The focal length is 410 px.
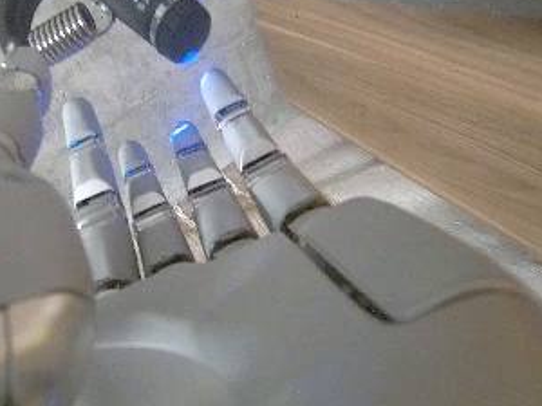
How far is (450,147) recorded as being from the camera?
50.9cm

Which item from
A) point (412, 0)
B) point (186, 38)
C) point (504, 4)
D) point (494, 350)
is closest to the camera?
point (494, 350)

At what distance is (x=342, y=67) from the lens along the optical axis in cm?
60.7

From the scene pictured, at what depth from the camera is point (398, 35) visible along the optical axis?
1.553 ft

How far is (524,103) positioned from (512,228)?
152 millimetres

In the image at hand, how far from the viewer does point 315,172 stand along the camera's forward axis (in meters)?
0.73

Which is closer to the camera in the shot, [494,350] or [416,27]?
[494,350]

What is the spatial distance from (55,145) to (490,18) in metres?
0.68

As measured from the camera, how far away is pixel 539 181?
1.429ft

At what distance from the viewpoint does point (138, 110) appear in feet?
2.47

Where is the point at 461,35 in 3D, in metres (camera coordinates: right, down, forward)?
(0.161, -0.138, 0.405)

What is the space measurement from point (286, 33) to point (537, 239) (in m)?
0.43

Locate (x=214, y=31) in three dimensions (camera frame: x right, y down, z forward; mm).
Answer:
(-110, -304, 760)

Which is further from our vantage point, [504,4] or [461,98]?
[461,98]

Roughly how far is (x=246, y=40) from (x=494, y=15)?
50.5 cm

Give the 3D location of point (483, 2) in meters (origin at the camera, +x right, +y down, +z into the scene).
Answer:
(0.162, -0.149, 0.368)

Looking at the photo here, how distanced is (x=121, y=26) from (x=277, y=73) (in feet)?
1.06

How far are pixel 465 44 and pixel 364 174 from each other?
0.944 ft

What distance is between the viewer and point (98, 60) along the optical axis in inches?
26.65

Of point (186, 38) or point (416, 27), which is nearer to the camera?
point (186, 38)

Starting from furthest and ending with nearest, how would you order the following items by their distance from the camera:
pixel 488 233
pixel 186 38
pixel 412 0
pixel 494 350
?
pixel 488 233 → pixel 412 0 → pixel 186 38 → pixel 494 350

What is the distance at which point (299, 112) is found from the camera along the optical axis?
85.9cm

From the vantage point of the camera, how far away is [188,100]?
0.79m
